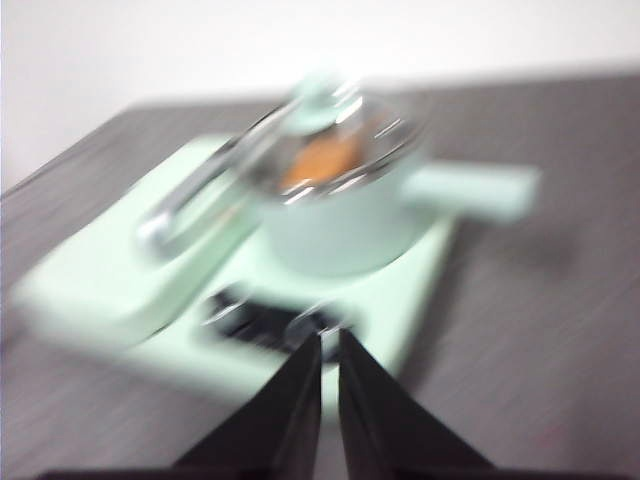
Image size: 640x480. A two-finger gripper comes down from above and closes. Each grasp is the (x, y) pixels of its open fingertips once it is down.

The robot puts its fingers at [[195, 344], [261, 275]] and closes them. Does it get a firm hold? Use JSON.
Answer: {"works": false, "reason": "blocked"}

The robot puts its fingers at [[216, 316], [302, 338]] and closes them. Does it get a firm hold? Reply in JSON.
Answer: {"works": false, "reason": "finger_hits_object"}

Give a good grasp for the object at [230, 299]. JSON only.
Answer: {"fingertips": [[204, 329], [259, 289]]}

